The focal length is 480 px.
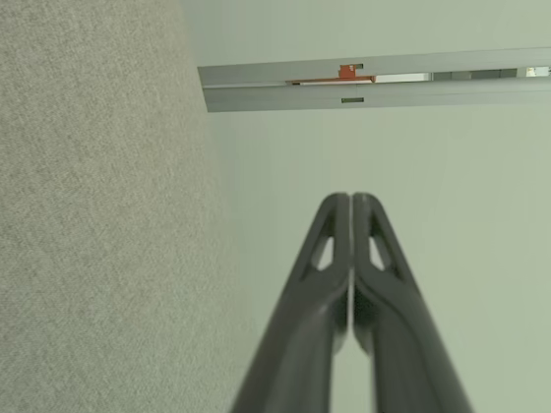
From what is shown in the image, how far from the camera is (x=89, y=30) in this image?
9.96 inches

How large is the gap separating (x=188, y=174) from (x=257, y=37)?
405mm

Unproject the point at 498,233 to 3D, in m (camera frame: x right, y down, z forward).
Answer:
(0.407, 0.050, 0.834)

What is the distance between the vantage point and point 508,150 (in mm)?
741

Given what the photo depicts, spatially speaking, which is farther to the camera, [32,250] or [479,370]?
[479,370]

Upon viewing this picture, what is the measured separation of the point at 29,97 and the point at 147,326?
6.11 inches

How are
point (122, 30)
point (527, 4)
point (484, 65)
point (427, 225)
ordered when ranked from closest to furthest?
point (122, 30)
point (527, 4)
point (484, 65)
point (427, 225)

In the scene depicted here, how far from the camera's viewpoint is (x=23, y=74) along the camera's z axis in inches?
8.20

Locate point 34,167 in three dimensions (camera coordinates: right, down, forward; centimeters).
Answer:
(-10.2, -1.7, 21.5)

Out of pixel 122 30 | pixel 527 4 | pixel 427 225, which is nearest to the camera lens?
pixel 122 30

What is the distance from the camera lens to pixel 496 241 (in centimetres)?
84.4

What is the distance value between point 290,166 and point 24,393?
2.123 feet

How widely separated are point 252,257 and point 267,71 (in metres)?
0.376

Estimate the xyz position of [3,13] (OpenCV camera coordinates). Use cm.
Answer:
(-10.8, -7.8, 19.8)

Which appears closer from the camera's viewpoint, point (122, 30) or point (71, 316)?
point (71, 316)

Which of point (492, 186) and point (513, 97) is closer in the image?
point (513, 97)

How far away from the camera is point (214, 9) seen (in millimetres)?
697

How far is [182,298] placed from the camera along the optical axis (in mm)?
359

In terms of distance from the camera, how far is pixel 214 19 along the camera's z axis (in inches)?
27.77

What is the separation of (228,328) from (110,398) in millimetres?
203

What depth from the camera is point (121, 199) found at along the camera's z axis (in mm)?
279

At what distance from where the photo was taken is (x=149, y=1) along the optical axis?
32.1 cm

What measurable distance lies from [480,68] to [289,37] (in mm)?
291
